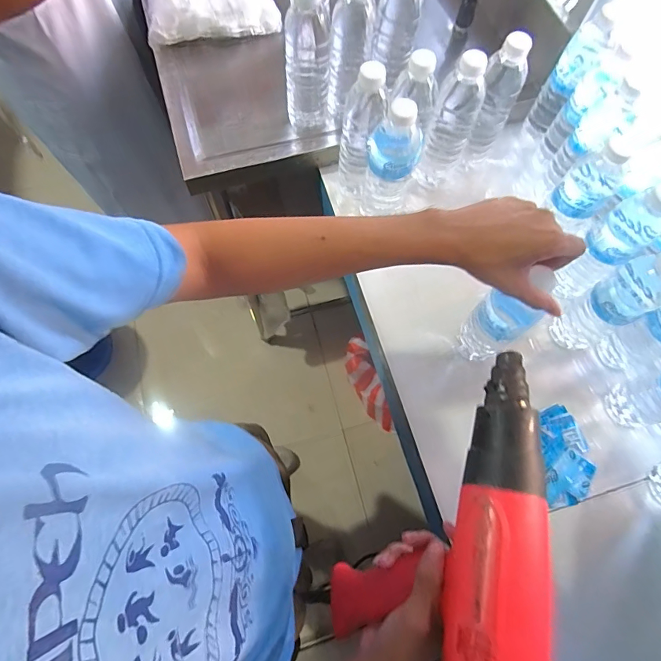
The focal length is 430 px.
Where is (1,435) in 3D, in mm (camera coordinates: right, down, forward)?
(-146, 47, 193)

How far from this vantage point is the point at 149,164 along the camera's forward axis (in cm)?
93.7

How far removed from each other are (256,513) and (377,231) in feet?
0.932

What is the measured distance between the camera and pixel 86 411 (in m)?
0.256

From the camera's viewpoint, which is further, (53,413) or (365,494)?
(365,494)

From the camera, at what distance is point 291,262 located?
1.298 feet

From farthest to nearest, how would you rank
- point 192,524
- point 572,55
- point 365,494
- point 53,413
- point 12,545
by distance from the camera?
point 365,494 > point 572,55 > point 192,524 > point 53,413 > point 12,545

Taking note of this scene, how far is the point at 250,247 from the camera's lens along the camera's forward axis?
38.4cm

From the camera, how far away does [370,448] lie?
141.9 cm

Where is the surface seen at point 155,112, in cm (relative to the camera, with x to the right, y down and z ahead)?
(-34.4, -43.1, 84.9)

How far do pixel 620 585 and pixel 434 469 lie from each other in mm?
263

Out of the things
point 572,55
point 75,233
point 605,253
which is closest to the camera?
point 75,233

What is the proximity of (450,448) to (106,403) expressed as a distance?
40.1 centimetres

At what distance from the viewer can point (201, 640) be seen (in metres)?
0.293

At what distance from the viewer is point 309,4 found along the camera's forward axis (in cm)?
52.3

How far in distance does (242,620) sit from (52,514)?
8.45 inches

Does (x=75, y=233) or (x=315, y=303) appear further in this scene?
(x=315, y=303)

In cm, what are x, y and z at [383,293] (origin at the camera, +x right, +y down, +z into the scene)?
(8.1, -5.7, 66.0)

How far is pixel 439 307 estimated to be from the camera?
2.154ft

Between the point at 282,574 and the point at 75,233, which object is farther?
the point at 282,574

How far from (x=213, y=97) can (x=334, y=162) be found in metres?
0.263

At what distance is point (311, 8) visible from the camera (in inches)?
20.81

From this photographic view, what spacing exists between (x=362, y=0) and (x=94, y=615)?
65.0 centimetres
